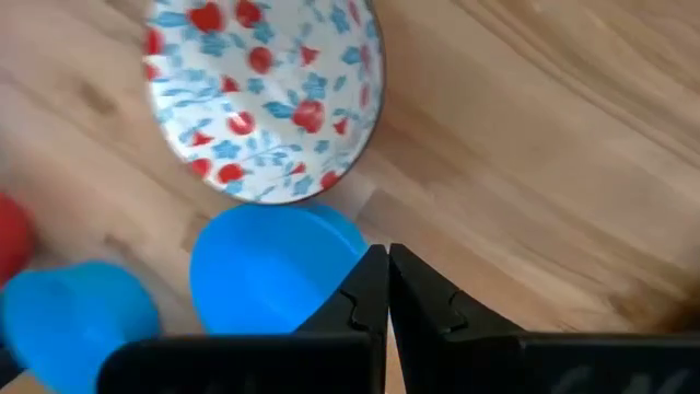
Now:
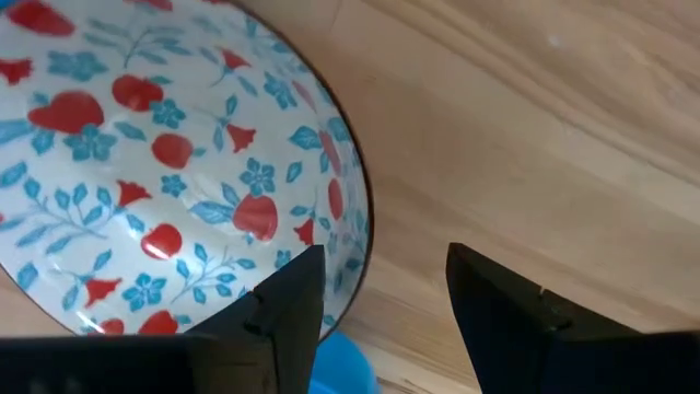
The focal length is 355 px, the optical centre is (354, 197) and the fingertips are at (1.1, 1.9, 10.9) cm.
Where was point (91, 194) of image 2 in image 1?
[206, 78]
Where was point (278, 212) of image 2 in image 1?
[324, 114]
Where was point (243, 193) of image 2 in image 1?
[302, 97]
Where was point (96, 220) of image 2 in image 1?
[206, 96]
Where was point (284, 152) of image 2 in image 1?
[335, 68]
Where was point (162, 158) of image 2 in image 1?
[253, 64]
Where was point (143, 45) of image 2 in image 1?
out of view
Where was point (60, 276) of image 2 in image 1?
[181, 122]
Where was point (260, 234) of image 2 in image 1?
[309, 129]
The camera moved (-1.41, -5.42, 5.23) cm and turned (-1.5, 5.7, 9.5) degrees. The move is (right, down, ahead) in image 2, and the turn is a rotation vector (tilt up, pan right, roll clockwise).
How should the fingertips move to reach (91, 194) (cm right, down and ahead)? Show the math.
Match in image 1: (206, 78)
Lens distortion: small
Without the rotation = (206, 78) rotated by (1.5, -5.7, -9.5) degrees = (141, 92)
Disparity in y = 92 - 194 = -102 px
Pixels from centre = 92 - 197 = -105 px
Depth = (focal length × move down - pixels from centre × move ahead) / disparity = (355 × (-5.42) - (-105) × 5.23) / (-102) = (-1924.1 - (-549.15)) / (-102) = -1374.95 / (-102) = 13.5 cm
Right of the camera ≈ -10.2 cm
Down from the camera ≈ -0.1 cm
From the fingertips = (right, down, depth) - fingertips = (-10.2, -0.1, 13.5) - (1.1, 1.9, 10.9) = (-11.3, -2.0, 2.6) cm
Would closing now pinch that exact spot? no
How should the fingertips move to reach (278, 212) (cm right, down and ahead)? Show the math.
Match in image 1: (324, 114)
Lens distortion: small
Without the rotation = (324, 114) rotated by (1.5, -5.7, -9.5) degrees = (273, 112)
Disparity in y = 112 - 212 = -100 px
Pixels from centre = 112 - 197 = -85 px
Depth = (focal length × move down - pixels from centre × move ahead) / disparity = (355 × (-5.42) - (-85) × 5.23) / (-100) = (-1924.1 - (-444.55)) / (-100) = -1479.55 / (-100) = 14.8 cm
Right of the camera = (x - centre x) × depth / focal length = (278 - 354) × 14.8 / 355 = -3.2 cm
Down from the camera = (y - centre y) × depth / focal length = (212 - 197) × 14.8 / 355 = 0.6 cm
From the fingertips = (right, down, depth) - fingertips = (-3.2, 0.6, 14.8) - (1.1, 1.9, 10.9) = (-4.3, -1.3, 3.9) cm
Would closing now pinch that exact spot? no
